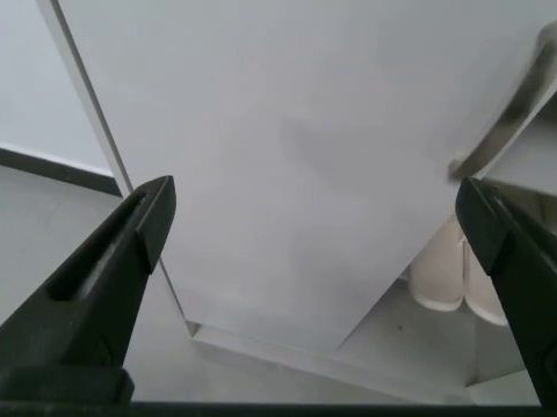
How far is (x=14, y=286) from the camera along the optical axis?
69.8cm

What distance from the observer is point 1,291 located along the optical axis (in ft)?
2.274

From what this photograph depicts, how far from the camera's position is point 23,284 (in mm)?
702

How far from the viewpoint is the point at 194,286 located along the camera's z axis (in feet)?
1.751

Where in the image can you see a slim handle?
(515, 99)

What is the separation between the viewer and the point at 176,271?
0.502 meters
